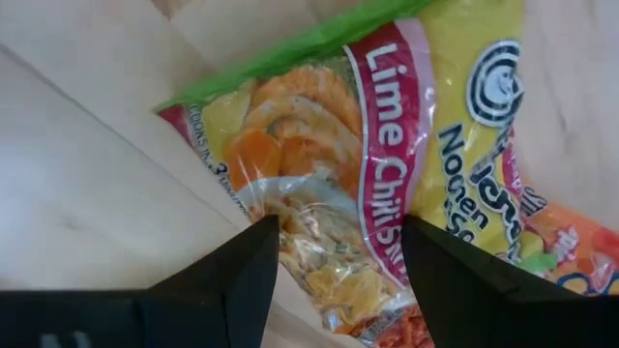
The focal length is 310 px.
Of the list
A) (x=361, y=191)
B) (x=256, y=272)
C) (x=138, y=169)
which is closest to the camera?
(x=256, y=272)

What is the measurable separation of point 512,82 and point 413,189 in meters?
0.045

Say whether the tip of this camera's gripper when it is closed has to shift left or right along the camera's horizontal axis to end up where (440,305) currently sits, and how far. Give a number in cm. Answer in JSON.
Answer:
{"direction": "right", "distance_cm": 2.2}

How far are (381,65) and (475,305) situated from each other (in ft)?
0.213

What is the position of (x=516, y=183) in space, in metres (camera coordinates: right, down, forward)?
(0.082, 0.003, 0.125)

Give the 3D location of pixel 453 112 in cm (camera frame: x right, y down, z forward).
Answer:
(4.3, -1.9, 9.5)

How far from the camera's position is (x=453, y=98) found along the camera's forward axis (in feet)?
0.309

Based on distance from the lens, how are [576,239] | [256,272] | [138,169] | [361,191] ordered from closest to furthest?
[256,272] < [361,191] < [138,169] < [576,239]

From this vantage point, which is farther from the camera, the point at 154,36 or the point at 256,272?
the point at 154,36

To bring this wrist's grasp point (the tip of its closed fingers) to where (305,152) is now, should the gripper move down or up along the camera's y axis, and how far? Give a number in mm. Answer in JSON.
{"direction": "up", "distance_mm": 26}

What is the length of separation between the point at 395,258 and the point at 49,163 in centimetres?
13.5

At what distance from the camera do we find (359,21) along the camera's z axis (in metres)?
0.095

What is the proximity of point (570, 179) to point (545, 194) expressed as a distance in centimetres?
1.5

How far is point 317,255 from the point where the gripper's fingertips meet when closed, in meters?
0.014

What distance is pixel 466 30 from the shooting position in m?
0.089

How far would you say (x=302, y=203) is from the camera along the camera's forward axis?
0.338ft

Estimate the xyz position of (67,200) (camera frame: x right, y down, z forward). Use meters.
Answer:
(-0.101, 0.010, 0.126)

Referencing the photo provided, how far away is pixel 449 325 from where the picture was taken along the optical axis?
0.076 m

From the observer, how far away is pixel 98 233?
0.451 ft

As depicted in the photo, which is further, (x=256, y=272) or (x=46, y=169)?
(x=46, y=169)

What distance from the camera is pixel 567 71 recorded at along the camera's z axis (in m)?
0.139

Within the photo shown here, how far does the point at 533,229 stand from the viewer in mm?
142

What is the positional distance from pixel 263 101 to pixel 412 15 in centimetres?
5.1

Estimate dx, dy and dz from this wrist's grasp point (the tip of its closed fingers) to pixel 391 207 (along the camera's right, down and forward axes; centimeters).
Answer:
(1.5, -0.8, -0.7)

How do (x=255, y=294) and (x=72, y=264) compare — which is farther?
(x=72, y=264)

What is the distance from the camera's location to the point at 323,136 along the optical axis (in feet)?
0.312
